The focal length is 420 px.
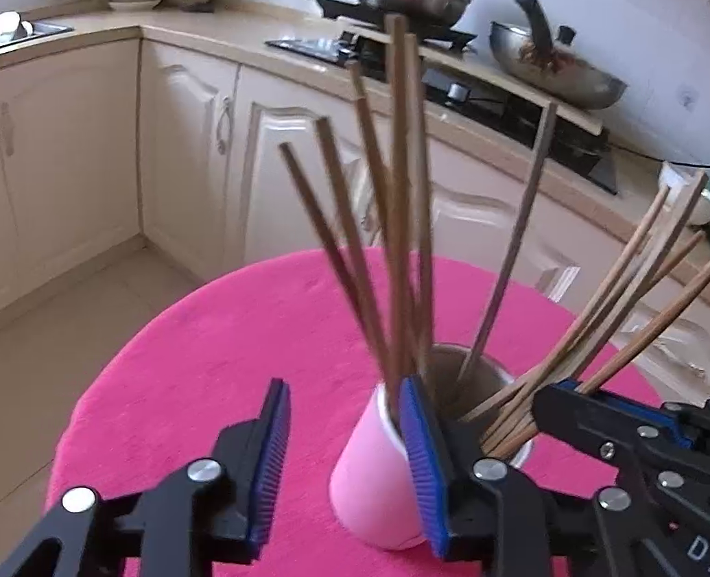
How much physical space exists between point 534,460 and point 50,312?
51.74 inches

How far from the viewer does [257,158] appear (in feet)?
2.90

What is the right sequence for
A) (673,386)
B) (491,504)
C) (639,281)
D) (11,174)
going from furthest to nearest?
(11,174)
(673,386)
(639,281)
(491,504)

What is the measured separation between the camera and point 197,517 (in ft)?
0.21

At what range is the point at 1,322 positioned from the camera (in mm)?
927

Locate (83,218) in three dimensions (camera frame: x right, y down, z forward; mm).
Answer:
(-808, -208, 1061)

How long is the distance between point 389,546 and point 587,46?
117.0 cm

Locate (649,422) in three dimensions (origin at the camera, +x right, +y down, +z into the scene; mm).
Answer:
(89, 40, 100)

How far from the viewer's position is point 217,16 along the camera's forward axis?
1.08 m

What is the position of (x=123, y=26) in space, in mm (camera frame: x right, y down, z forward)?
(-604, -690, 829)

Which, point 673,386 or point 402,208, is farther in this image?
point 673,386

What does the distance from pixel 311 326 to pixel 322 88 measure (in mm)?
534

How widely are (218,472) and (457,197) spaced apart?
2.184 ft

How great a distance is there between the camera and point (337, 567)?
8.11 inches

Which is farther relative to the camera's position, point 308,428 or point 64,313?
point 64,313

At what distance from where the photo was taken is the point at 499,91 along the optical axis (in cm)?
77.9

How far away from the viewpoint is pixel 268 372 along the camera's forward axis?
0.988 ft

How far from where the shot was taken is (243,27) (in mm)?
951

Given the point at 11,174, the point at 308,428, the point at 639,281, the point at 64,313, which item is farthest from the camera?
the point at 64,313

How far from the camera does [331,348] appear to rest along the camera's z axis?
0.34 meters

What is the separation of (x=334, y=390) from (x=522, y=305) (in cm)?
25.3

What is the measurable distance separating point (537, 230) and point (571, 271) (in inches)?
3.51

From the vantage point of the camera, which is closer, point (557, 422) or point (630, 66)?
point (557, 422)
